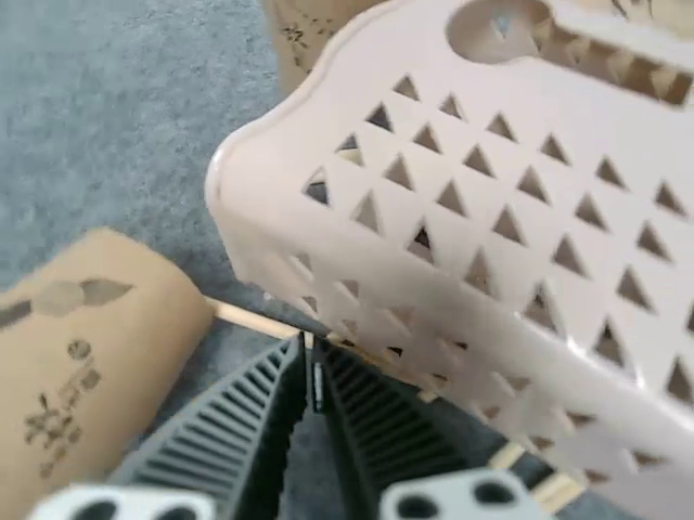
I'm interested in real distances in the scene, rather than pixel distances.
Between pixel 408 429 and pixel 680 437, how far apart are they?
56 mm

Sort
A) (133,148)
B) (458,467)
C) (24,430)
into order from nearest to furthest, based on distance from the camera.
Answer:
(458,467) < (24,430) < (133,148)

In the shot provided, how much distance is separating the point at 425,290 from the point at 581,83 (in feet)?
0.279

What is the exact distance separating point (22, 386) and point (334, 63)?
0.123m

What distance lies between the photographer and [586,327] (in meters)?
0.107

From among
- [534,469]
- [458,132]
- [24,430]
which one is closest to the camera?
[24,430]

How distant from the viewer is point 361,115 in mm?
140

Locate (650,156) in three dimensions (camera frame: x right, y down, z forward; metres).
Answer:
(0.082, -0.027, 0.133)

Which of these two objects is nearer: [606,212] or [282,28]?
[606,212]

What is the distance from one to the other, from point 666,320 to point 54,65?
0.314 meters

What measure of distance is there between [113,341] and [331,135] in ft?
0.271

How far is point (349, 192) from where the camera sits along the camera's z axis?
126mm

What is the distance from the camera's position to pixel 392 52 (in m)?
0.153

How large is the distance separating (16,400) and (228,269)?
97 millimetres

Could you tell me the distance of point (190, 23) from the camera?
29.4 centimetres

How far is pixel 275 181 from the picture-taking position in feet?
0.425

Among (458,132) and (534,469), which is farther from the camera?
(534,469)

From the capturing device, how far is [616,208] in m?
0.124

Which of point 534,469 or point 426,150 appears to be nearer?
point 426,150

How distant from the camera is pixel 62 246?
0.213 metres

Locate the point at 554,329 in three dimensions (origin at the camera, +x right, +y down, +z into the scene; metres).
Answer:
(0.046, 0.016, 0.108)

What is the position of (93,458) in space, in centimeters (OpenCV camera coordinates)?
(-6.4, 5.1, 12.6)

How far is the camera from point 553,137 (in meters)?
0.137
